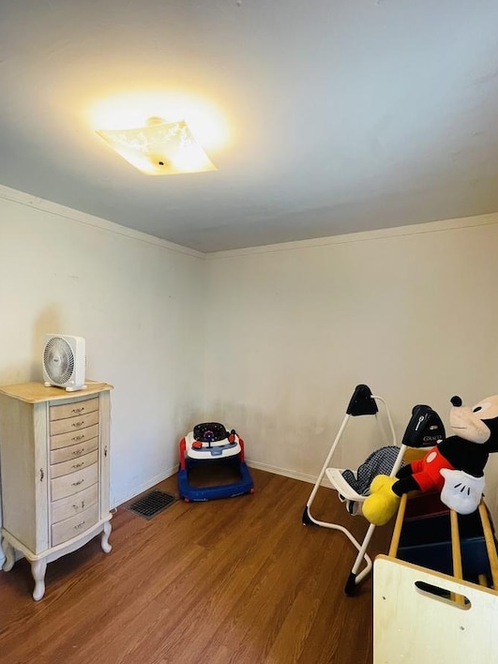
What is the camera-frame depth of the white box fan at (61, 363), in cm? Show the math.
Edge pixels: (66, 335), (67, 391)
Real span across the view ≈ 31.7 cm
Span in pixels = sqrt((67 - 66)^2 + (391 - 335)^2) = 56 px
Focal length ≈ 330 px
Distance = focal length * real span / span in pixels = 330 * 31.7 / 56 = 186.8 cm
